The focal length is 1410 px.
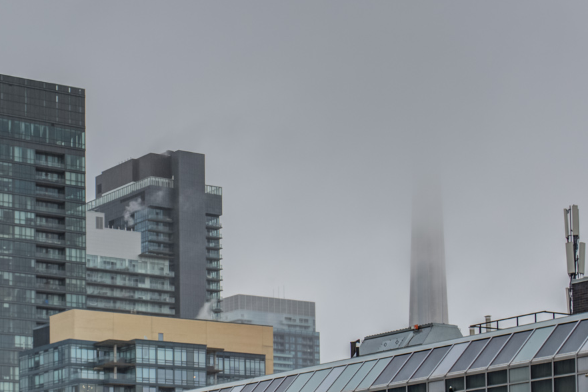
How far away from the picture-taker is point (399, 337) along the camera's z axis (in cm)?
6773

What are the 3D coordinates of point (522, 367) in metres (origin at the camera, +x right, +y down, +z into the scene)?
(8.59, 6.44, 53.43)

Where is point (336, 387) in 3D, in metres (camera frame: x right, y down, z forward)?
(1.86, 8.45, 62.25)

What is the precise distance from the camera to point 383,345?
69.3m

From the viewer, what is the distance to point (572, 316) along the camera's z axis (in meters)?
53.1

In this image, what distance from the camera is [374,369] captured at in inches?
2411

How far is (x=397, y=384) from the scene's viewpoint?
58.8m

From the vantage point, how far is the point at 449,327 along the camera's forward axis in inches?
2588

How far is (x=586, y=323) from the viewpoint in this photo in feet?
172

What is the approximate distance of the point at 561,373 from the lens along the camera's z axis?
5166 centimetres

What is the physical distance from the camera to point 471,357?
56225 mm
